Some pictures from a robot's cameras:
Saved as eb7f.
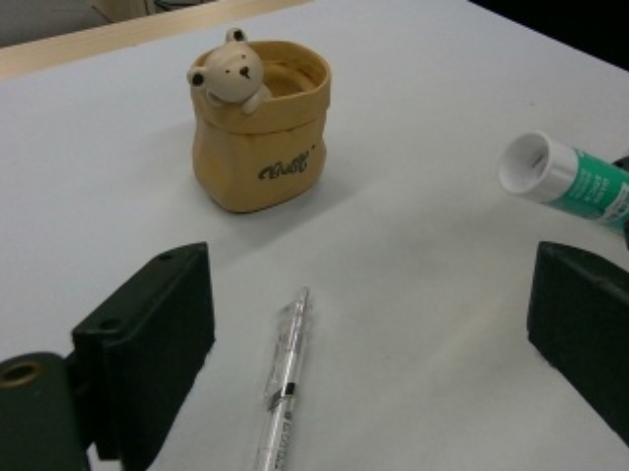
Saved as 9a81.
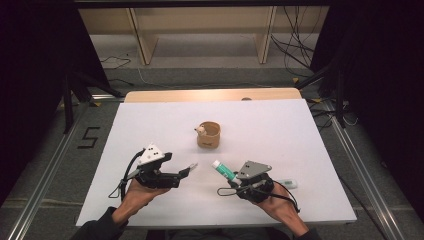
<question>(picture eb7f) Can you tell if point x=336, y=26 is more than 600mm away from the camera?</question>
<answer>No.</answer>
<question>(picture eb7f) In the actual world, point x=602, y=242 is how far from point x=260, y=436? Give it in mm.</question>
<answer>About 248mm.</answer>
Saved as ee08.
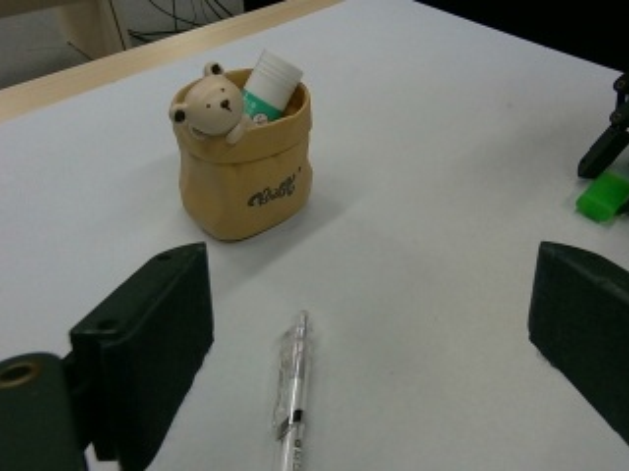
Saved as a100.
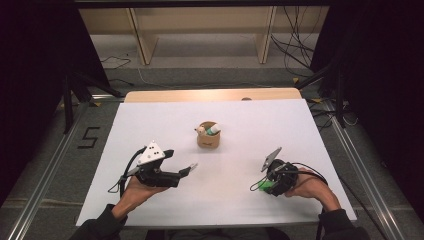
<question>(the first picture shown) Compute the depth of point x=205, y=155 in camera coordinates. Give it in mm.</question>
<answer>About 251mm.</answer>
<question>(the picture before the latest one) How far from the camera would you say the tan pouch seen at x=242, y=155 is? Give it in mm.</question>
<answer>About 227mm.</answer>
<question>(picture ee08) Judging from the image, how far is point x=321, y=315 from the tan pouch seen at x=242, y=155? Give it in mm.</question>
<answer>About 96mm.</answer>
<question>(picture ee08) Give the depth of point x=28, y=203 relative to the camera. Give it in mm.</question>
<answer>About 291mm.</answer>
